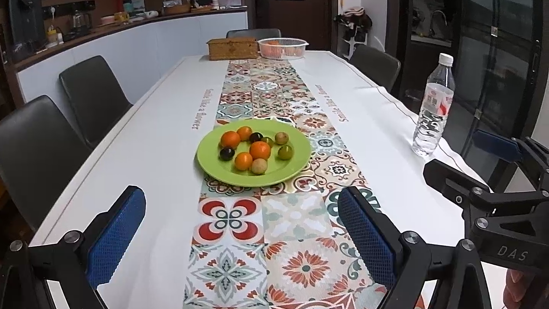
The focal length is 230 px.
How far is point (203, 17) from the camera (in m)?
1.98
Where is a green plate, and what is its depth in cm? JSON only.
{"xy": [281, 171], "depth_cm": 39.6}
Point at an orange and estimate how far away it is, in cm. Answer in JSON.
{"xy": [260, 150], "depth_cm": 42.1}
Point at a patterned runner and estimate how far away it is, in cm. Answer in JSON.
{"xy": [279, 282], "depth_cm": 23.0}
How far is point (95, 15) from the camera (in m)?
1.60
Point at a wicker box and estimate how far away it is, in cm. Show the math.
Pixel: (234, 48)
Opposite edges: (208, 49), (257, 47)
Apparent span = sqrt((257 - 208)^2 + (49 - 47)^2) = 49 px
Actual span: about 25.3 cm
Depth = focal length * actual span / apparent span = 230 * 25.3 / 49 = 118.8 cm
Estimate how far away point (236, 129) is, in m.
0.52
